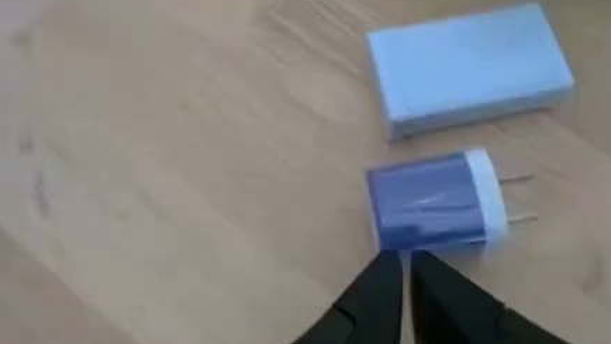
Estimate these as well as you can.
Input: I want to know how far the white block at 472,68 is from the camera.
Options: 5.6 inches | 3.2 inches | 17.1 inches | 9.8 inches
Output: 5.6 inches
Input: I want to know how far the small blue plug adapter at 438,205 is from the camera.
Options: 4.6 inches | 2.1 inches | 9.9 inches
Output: 4.6 inches
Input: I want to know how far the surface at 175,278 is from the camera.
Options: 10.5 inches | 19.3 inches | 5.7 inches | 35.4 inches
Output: 5.7 inches
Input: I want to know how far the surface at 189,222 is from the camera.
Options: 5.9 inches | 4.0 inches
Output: 5.9 inches
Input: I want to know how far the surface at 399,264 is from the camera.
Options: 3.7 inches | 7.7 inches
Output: 3.7 inches
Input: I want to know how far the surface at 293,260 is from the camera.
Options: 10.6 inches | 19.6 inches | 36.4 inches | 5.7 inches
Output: 5.7 inches
